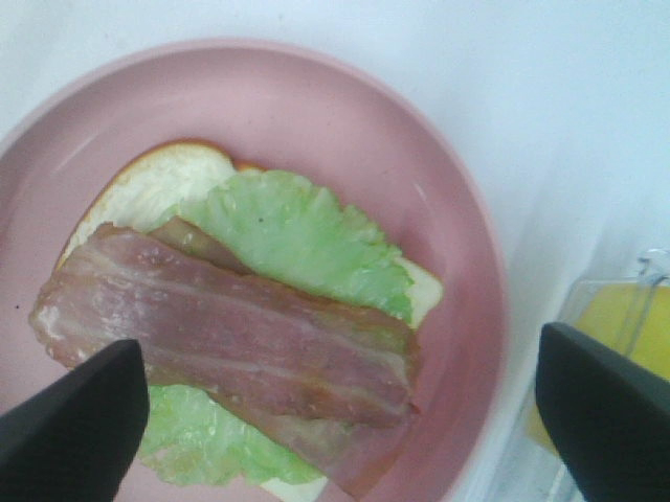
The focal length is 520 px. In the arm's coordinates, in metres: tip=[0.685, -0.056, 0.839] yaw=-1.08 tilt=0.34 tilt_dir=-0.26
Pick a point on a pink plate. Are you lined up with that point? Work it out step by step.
Pink plate: pixel (283, 107)
Spot straight below the gripper: (285, 297)
Error right in the image ≈ 0.005 m
Error up in the image ≈ 0.071 m
Image right, in the arm's axes = (cos(yaw), sin(yaw)) = (cos(-1.08), sin(-1.08)) = (0.471, -0.882)
Image up, in the arm's axes = (-sin(yaw), cos(yaw)) = (0.882, 0.471)
Move = error right × image right + error up × image up = 0.005 × (0.471, -0.882) + 0.071 × (0.882, 0.471) = (0.065, 0.029) m
Target = tip + move = (0.685, -0.056) + (0.065, 0.029) = (0.750, -0.027) m
Distance to move = √(0.065² + 0.029²) = 0.071 m
Lined up (within 0.02 m)? 0.071 ≥ 0.02, so no
